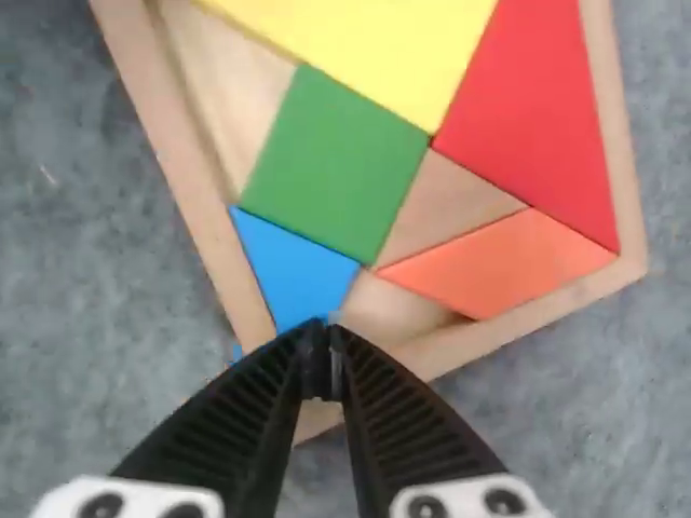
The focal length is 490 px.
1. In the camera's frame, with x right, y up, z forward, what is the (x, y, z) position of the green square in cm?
(-0.4, 2.4, 12.1)
